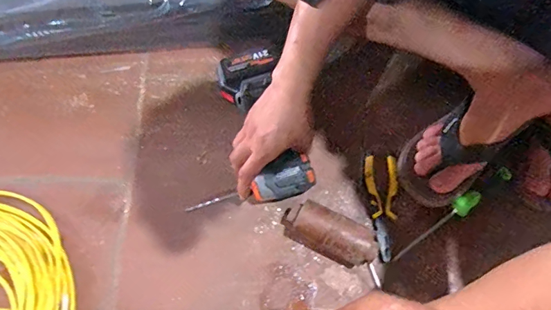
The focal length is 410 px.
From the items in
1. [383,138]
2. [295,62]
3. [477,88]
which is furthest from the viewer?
[383,138]

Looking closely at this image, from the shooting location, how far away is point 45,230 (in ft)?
2.035

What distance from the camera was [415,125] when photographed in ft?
2.153

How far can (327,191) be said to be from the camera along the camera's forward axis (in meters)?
0.653

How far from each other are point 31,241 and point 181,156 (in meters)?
0.256

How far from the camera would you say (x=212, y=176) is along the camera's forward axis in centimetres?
66.6

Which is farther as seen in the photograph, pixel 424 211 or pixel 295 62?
pixel 424 211

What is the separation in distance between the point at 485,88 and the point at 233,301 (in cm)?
47.6

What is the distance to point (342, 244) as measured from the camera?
57.0 centimetres

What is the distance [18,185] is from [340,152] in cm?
54.1

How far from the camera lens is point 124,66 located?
0.746 metres

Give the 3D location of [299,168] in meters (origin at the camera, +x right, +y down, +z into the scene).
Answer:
(0.036, 0.020, 0.606)

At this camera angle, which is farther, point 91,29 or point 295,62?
point 91,29

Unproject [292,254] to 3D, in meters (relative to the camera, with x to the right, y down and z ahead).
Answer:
(0.026, 0.153, 0.621)

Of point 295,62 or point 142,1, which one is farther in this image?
point 142,1

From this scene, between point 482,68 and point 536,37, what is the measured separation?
73 millimetres

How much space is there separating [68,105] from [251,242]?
40.3 cm

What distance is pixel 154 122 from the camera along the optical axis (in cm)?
70.8

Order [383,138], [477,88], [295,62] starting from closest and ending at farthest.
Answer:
1. [295,62]
2. [477,88]
3. [383,138]

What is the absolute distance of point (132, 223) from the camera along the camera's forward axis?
643 millimetres

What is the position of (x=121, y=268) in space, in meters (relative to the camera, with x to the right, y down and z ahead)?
(-0.232, 0.172, 0.613)

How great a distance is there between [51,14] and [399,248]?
66.4 centimetres

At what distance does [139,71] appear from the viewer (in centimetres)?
74.3
